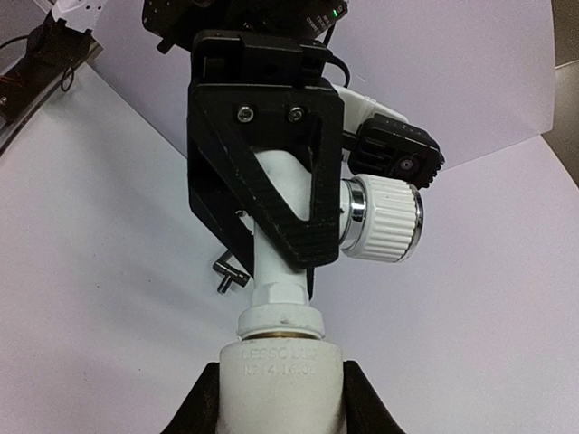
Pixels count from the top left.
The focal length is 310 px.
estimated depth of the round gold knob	Not visible.
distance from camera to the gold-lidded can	Not found.
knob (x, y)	[384, 217]
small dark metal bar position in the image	[231, 277]
